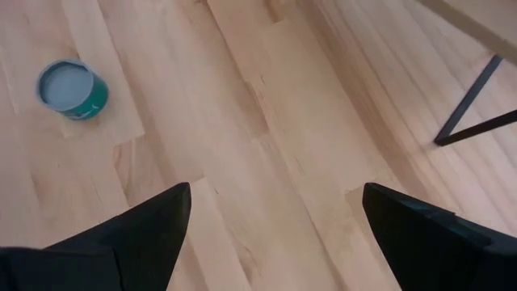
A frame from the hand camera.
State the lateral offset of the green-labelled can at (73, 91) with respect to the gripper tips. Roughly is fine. left: 22 centimeters
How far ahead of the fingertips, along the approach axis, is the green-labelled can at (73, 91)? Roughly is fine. 21 centimeters
